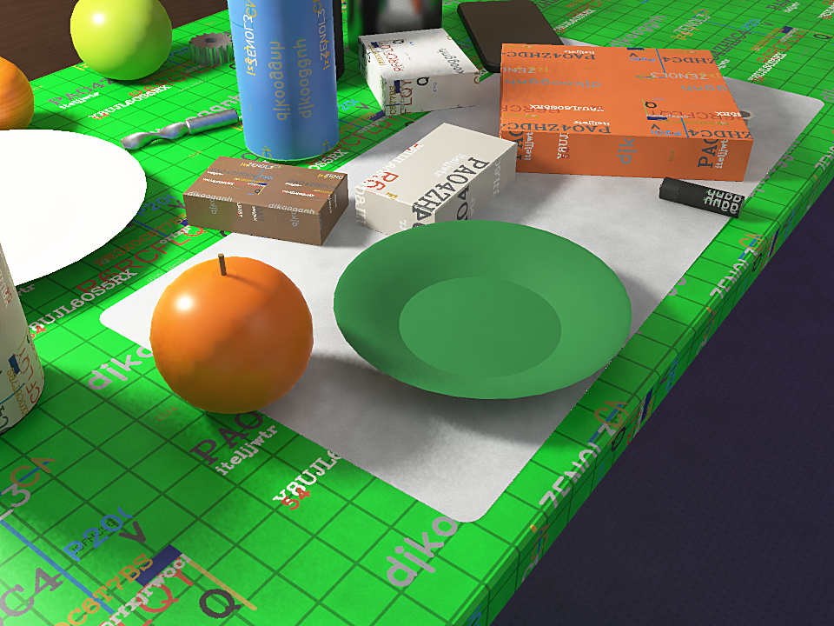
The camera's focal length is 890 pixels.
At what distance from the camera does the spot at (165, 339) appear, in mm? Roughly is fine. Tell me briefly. That's 377 mm.
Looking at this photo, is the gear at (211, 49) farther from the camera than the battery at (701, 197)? yes
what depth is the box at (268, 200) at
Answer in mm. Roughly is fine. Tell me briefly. About 521 mm from the camera.
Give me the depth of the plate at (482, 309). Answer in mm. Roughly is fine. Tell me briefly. Approximately 470 mm.
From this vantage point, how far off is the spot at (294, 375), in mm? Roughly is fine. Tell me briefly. I'd estimate 394 mm.
